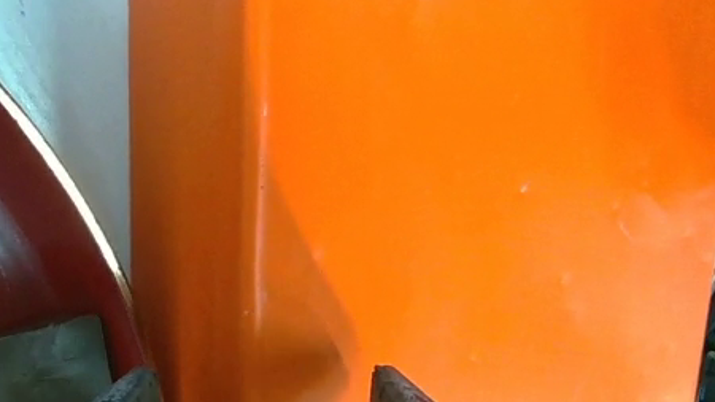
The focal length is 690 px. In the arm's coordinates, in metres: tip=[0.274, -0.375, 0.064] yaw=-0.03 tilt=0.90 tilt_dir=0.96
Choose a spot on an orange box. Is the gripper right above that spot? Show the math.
Orange box: at (436, 80)
Spot straight below the gripper: (262, 375)
Gap right in the picture: about 0.038 m
Gap up in the picture: about 0.063 m
Picture right, in the arm's axes = (cos(yaw), sin(yaw)) = (cos(-0.03), sin(-0.03)) = (1.000, -0.030)
Picture up, in the arm's axes = (-sin(yaw), cos(yaw)) = (0.030, 1.000)
Move = gap right * picture right + gap up * picture up = 0.038 * (1.000, -0.030) + 0.063 * (0.030, 1.000) = (0.040, 0.062) m
Target = tip + move = (0.274, -0.375) + (0.040, 0.062) = (0.314, -0.313) m
Distance to move = sqrt(0.040^2 + 0.062^2) = 0.074 m
Lined up (within 0.02 m)? 0.074 >= 0.02, so no
